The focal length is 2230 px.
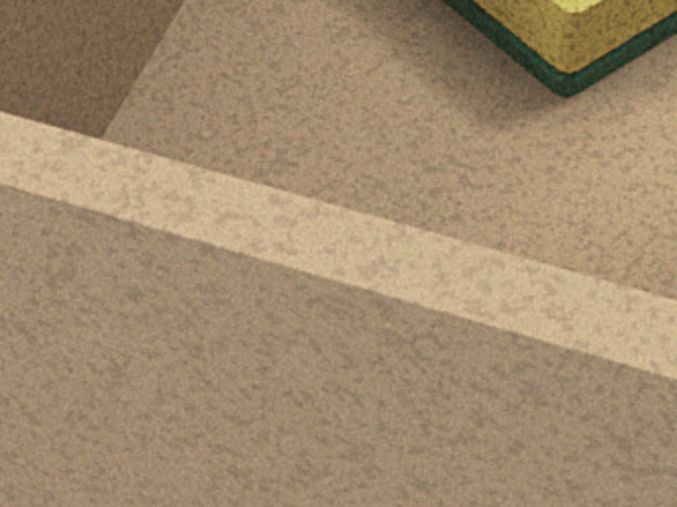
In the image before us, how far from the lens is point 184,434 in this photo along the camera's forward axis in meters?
0.29

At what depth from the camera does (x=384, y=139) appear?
0.43 metres

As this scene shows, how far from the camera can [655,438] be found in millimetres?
254

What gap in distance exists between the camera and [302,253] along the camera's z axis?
0.26 metres

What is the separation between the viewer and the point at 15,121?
0.27 metres
